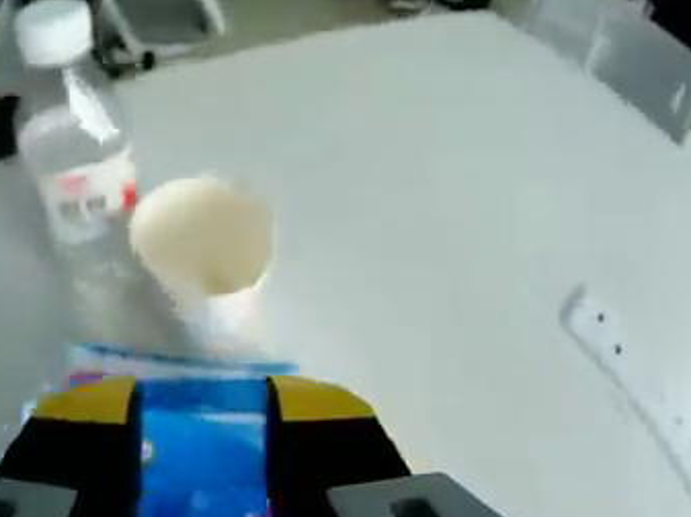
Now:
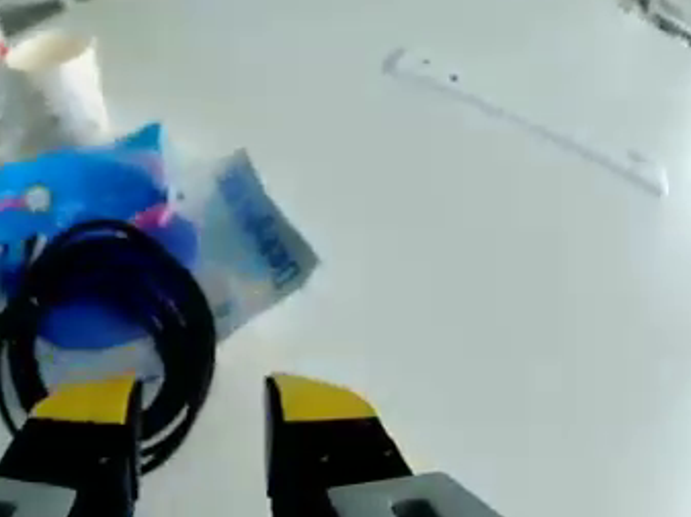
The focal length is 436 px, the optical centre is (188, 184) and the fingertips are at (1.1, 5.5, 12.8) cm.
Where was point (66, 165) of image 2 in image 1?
[181, 431]
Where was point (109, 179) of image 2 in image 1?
[225, 466]
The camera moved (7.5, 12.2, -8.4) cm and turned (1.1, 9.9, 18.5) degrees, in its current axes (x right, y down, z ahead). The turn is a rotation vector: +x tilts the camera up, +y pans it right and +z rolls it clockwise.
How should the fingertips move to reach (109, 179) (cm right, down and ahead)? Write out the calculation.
Same point in image 1: (225, 466)
Lens distortion: too large to triangulate
Depth ≈ 24.8 cm
Right of the camera = (x - centre x) · depth / focal length = (109 - 188) · 24.8 / 436 = -4.5 cm
Down from the camera = (y - centre y) · depth / focal length = (179 - 184) · 24.8 / 436 = -0.3 cm
From the fingertips = (right, down, depth) - fingertips = (-4.5, -0.3, 24.8) - (1.1, 5.5, 12.8) = (-5.6, -5.8, 12.0) cm
Between the fingers? no
